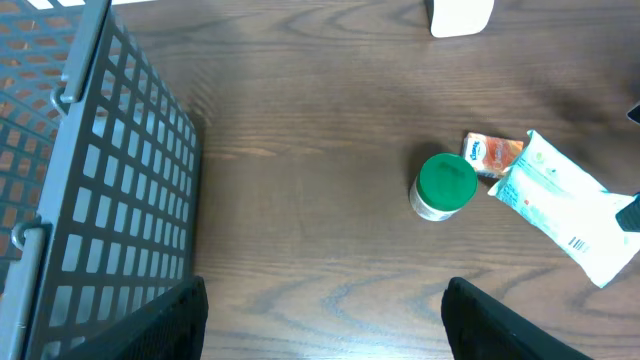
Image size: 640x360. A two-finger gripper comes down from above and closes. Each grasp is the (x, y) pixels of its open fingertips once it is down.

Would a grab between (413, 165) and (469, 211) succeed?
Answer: Yes

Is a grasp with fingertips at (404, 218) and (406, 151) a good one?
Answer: No

